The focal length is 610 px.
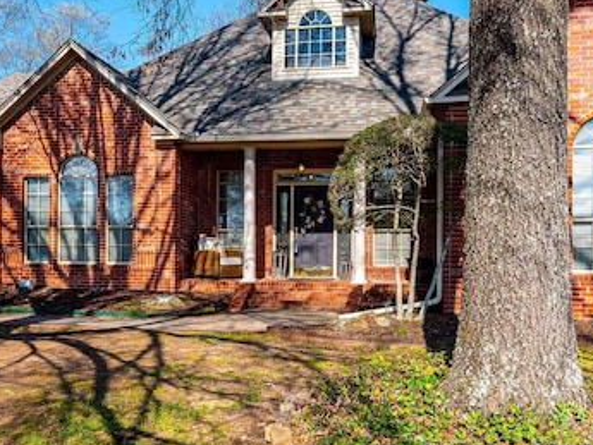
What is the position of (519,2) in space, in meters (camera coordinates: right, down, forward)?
(1.65, -1.63, 4.42)

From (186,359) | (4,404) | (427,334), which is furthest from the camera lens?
(427,334)

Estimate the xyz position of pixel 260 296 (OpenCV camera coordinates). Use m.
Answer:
(-0.70, 1.41, 11.75)

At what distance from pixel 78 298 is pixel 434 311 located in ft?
22.1

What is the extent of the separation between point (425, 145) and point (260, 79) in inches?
245

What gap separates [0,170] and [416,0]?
11.5m

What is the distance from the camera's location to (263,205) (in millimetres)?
13364

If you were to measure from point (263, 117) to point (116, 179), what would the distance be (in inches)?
134

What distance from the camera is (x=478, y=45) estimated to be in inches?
182

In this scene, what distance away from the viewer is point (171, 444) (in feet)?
15.1

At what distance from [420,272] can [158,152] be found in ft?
19.0

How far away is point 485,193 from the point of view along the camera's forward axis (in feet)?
14.7

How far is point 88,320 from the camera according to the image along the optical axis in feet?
33.7

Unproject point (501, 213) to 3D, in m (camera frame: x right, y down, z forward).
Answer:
(1.48, -0.07, 4.41)

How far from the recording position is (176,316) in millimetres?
10550

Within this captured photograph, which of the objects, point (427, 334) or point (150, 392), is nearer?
point (150, 392)

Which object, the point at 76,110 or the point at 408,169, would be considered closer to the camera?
the point at 408,169

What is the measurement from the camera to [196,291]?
1228cm

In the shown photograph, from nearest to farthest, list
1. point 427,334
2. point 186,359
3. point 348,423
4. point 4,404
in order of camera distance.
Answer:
point 348,423 < point 4,404 < point 186,359 < point 427,334

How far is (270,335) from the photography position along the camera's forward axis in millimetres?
8773

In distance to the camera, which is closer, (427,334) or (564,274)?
(564,274)

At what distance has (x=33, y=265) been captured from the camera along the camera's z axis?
13.2m

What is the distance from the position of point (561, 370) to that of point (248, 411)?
2558mm
